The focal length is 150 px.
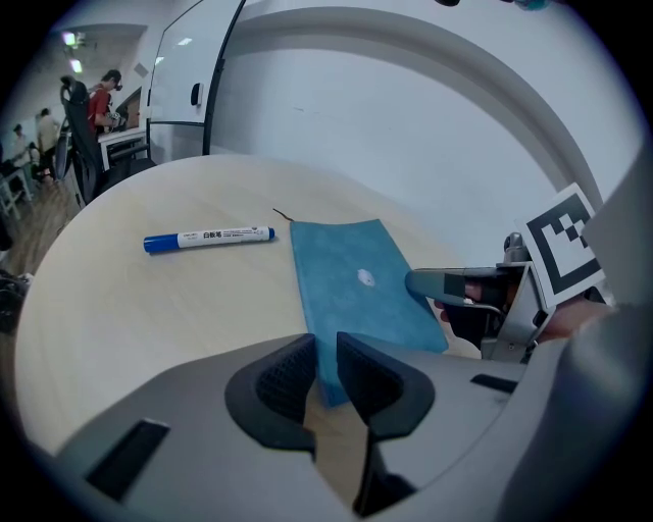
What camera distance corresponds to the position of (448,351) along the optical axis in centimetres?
14.0

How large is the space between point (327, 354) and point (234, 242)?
14.9cm

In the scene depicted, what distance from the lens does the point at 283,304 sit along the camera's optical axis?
12.8 cm

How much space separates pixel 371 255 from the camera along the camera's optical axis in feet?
0.693

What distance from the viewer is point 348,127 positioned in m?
0.607

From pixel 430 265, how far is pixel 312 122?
0.855m

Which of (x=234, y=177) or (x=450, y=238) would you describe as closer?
(x=234, y=177)

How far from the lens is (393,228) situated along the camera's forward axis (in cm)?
36.5

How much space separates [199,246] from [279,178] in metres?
0.313

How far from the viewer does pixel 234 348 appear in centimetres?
8.9

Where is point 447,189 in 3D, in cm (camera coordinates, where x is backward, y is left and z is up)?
(-58.0, -57.0, 33.0)

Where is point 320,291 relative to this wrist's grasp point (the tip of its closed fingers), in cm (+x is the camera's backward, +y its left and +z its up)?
(-3.7, 1.3, 2.2)

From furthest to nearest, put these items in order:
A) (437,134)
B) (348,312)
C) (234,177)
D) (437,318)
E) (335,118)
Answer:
(335,118) → (437,134) → (234,177) → (437,318) → (348,312)

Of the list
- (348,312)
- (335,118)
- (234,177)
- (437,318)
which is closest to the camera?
(348,312)

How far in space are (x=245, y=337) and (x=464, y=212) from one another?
36.81 inches

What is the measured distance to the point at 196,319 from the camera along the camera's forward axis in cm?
9.2

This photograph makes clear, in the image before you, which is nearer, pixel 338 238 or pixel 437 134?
pixel 338 238

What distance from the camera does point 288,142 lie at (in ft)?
2.429

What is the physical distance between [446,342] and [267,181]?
44.9cm

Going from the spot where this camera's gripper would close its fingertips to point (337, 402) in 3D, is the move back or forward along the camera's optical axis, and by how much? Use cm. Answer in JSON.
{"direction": "back", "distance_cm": 2.2}

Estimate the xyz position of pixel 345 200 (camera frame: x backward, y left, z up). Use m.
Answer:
(-0.406, -0.052, 0.162)

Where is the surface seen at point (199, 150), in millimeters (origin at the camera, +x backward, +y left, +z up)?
(-964, 1128, 968)

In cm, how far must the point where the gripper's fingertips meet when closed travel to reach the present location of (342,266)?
8.4

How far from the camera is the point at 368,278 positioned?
0.583 ft

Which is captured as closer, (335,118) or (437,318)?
(437,318)

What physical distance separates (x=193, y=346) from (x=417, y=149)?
2.913 ft

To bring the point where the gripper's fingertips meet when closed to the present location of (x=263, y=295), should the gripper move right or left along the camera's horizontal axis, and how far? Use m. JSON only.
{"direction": "left", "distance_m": 0.063}
